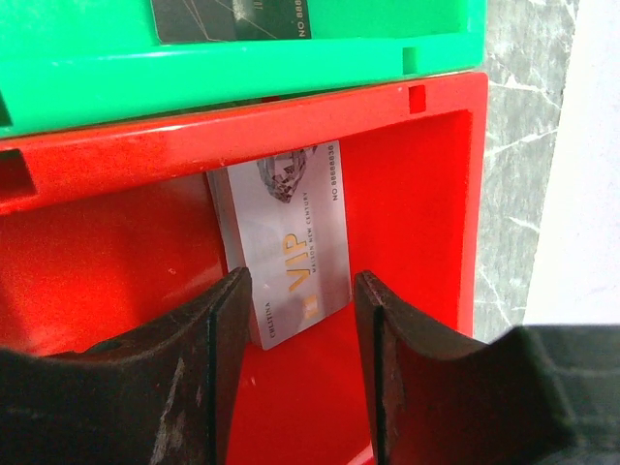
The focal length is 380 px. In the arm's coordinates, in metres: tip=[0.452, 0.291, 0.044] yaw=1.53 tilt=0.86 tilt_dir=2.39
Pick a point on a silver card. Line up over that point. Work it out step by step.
Silver card: pixel (292, 241)
Spot straight below the gripper: (284, 260)
Offset right in the picture ≈ 0.004 m
Offset up in the picture ≈ 0.007 m
Picture right, in the arm's axes = (cos(yaw), sin(yaw)) = (cos(1.53), sin(1.53)) = (0.041, 0.999)
Picture up, in the arm's axes = (-sin(yaw), cos(yaw)) = (-0.999, 0.041)
Move = offset right × picture right + offset up × picture up = 0.004 × (0.041, 0.999) + 0.007 × (-0.999, 0.041) = (-0.007, 0.004) m
New position = tip + move = (0.452, 0.291) + (-0.007, 0.004) = (0.445, 0.295) m
Length of the move = √((-0.007)² + 0.004²) = 0.008 m
Lined up before the move (within 0.02 m)? 0.008 < 0.02, so yes
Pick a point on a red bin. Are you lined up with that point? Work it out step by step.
Red bin: pixel (416, 194)
Spot straight below the gripper: (284, 260)
Offset right in the picture ≈ 0.031 m
Offset up in the picture ≈ 0.031 m
Picture right, in the arm's axes = (cos(yaw), sin(yaw)) = (cos(1.53), sin(1.53)) = (0.041, 0.999)
Picture up, in the arm's axes = (-sin(yaw), cos(yaw)) = (-0.999, 0.041)
Move = offset right × picture right + offset up × picture up = 0.031 × (0.041, 0.999) + 0.031 × (-0.999, 0.041) = (-0.030, 0.032) m
New position = tip + move = (0.452, 0.291) + (-0.030, 0.032) = (0.422, 0.323) m
Length of the move = √((-0.030)² + 0.032²) = 0.044 m
Lined up (within 0.02 m)? 0.044 ≥ 0.02, so no
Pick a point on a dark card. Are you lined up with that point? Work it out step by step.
Dark card: pixel (232, 17)
Spot straight below the gripper: (284, 260)
Offset right in the picture ≈ -0.015 m
Offset up in the picture ≈ 0.093 m
Picture right, in the arm's axes = (cos(yaw), sin(yaw)) = (cos(1.53), sin(1.53)) = (0.041, 0.999)
Picture up, in the arm's axes = (-sin(yaw), cos(yaw)) = (-0.999, 0.041)
Move = offset right × picture right + offset up × picture up = -0.015 × (0.041, 0.999) + 0.093 × (-0.999, 0.041) = (-0.094, -0.011) m
New position = tip + move = (0.452, 0.291) + (-0.094, -0.011) = (0.358, 0.280) m
Length of the move = √((-0.094)² + (-0.011)²) = 0.095 m
Lined up (within 0.02 m)? 0.095 ≥ 0.02, so no
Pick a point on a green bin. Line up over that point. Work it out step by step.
Green bin: pixel (241, 77)
Spot straight below the gripper: (284, 260)
Offset right in the picture ≈ -0.049 m
Offset up in the picture ≈ 0.064 m
Picture right, in the arm's axes = (cos(yaw), sin(yaw)) = (cos(1.53), sin(1.53)) = (0.041, 0.999)
Picture up, in the arm's axes = (-sin(yaw), cos(yaw)) = (-0.999, 0.041)
Move = offset right × picture right + offset up × picture up = -0.049 × (0.041, 0.999) + 0.064 × (-0.999, 0.041) = (-0.066, -0.046) m
New position = tip + move = (0.452, 0.291) + (-0.066, -0.046) = (0.386, 0.245) m
Length of the move = √((-0.066)² + (-0.046)²) = 0.080 m
Lined up before the move (within 0.02 m)? 0.080 ≥ 0.02, so no
